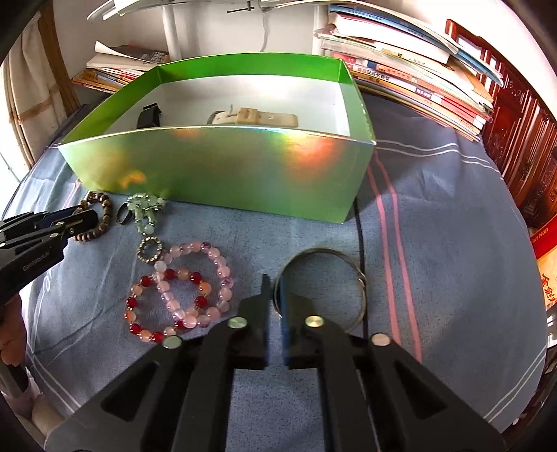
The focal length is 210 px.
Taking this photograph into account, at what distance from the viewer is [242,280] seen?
13.1cm

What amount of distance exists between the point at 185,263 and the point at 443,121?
0.414 m

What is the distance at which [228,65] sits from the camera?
0.736ft

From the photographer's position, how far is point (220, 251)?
14.2 cm

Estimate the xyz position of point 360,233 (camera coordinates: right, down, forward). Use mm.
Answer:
(62, 6, 146)

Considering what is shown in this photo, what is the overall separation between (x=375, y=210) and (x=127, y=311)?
19.9 centimetres

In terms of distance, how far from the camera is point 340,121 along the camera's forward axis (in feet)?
0.691

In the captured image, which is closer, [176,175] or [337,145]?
[337,145]

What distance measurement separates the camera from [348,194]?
123 mm

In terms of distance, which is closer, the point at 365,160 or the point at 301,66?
the point at 365,160

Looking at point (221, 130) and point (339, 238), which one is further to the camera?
point (339, 238)

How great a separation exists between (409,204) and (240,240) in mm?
145

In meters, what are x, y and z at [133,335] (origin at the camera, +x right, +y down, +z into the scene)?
(-0.095, 0.073, 0.107)

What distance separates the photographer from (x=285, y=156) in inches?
4.27

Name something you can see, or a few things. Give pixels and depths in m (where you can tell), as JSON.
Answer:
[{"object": "silver bangle", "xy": [322, 253]}, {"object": "black cable", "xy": [361, 250]}, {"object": "dark wooden cabinet", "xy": [523, 138]}, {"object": "beige watch", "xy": [253, 117], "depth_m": 0.129}]

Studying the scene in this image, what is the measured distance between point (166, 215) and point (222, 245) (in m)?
0.059

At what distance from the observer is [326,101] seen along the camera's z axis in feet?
0.815

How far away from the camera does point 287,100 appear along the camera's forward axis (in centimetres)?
25.4
